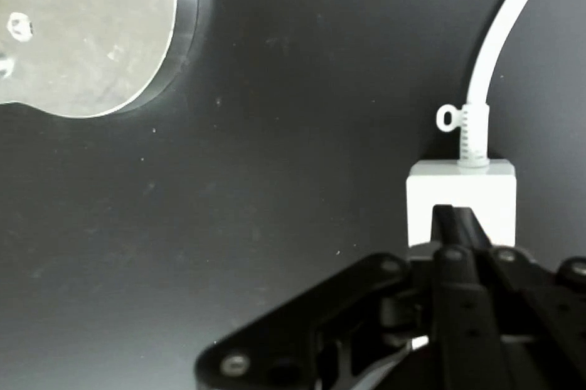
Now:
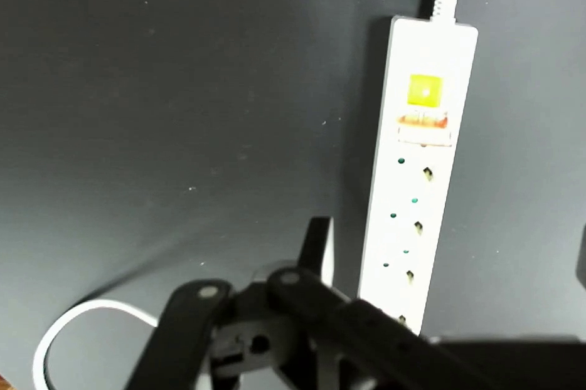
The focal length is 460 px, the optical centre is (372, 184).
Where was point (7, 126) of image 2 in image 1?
[51, 297]
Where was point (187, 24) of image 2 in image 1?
[182, 172]
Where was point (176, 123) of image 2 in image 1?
[190, 274]
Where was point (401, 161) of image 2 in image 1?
hidden
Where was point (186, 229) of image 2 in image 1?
hidden
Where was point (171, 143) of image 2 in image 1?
[189, 296]
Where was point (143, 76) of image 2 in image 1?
[153, 231]
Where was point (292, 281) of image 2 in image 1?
on the gripper
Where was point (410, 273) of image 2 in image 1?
out of view
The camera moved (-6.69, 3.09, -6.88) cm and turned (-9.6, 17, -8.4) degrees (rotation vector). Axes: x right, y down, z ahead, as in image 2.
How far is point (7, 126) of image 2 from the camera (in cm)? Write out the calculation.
Match in image 1: (51, 297)
Lens distortion: small
With the camera's turn undone = (51, 297) rotated by (9.6, -17, 8.4) degrees = (-215, 167)
Disparity in x = -215 - 7 = -222 px
Pixels from centre = -215 - 372 = -587 px
Depth = (focal length * move right - pixels from centre * move ahead) / disparity = (460 * (-6.69) - (-587) * (-6.88)) / (-222) = (-3077.4 - 4038.56) / (-222) = -7115.96 / (-222) = 32.1 cm
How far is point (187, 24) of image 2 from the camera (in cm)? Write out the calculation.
Match in image 1: (182, 172)
Lens distortion: small
With the camera's turn undone = (182, 172) rotated by (9.6, -17, 8.4) degrees = (-3, 37)
Disparity in x = -3 - 187 = -190 px
Pixels from centre = -3 - 372 = -375 px
Depth = (focal length * move right - pixels from centre * move ahead) / disparity = (460 * (-6.69) - (-375) * (-6.88)) / (-190) = (-3077.4 - 2580) / (-190) = -5657.4 / (-190) = 29.8 cm
